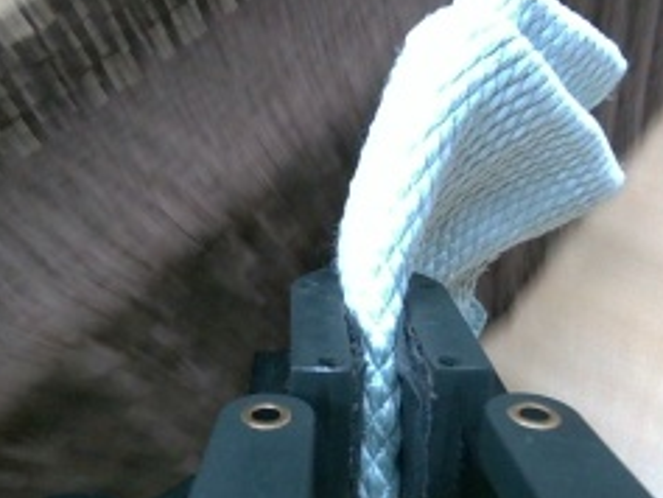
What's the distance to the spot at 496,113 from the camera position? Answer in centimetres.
approx. 9.7 centimetres

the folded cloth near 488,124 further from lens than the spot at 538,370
nope

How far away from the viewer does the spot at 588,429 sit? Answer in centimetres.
approx. 6.6 centimetres

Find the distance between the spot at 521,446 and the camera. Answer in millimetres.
approx. 63 millimetres

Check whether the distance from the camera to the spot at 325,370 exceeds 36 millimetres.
yep

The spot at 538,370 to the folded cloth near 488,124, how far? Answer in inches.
approx. 4.7 inches

